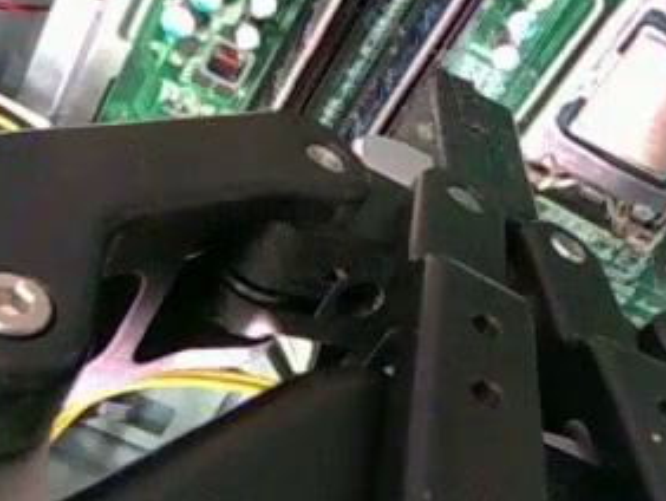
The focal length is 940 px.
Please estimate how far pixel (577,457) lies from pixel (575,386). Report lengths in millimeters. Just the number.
10
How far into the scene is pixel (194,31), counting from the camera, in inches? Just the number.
8.9
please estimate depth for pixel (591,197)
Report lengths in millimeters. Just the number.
240
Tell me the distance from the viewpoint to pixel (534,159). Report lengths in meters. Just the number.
0.238
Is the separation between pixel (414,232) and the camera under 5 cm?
no
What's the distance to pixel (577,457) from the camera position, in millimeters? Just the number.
96
